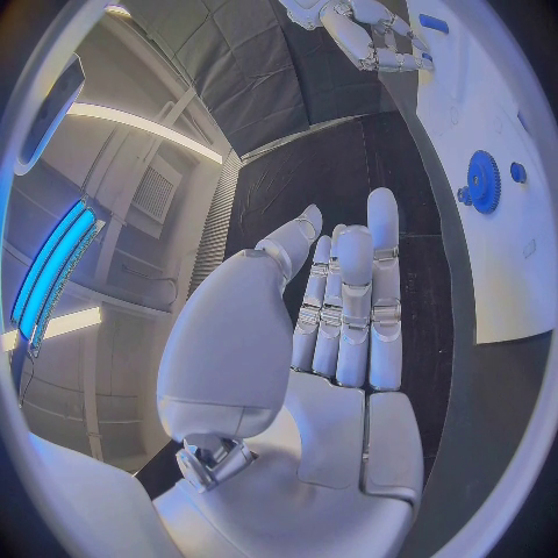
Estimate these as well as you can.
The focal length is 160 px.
<question>Depth reading at the surface at (255,171)?
(A) 83 centimetres
(B) 125 centimetres</question>
<answer>(B) 125 centimetres</answer>
<question>Can you tell if the surface at (206,164) is closer to the camera than the surface at (215,155)?
(A) Yes
(B) No</question>
<answer>(B) No</answer>
<question>Find the depth of the surface at (201,186).
(A) 113 centimetres
(B) 187 centimetres
(C) 307 centimetres</question>
<answer>(B) 187 centimetres</answer>
<question>Depth-wise, which is further back, the surface at (252,154) or the surface at (285,131)?
(A) the surface at (252,154)
(B) the surface at (285,131)</question>
<answer>(A) the surface at (252,154)</answer>
<question>Camera-to-surface at (301,126) range?
(A) 104 centimetres
(B) 54 centimetres</question>
<answer>(A) 104 centimetres</answer>
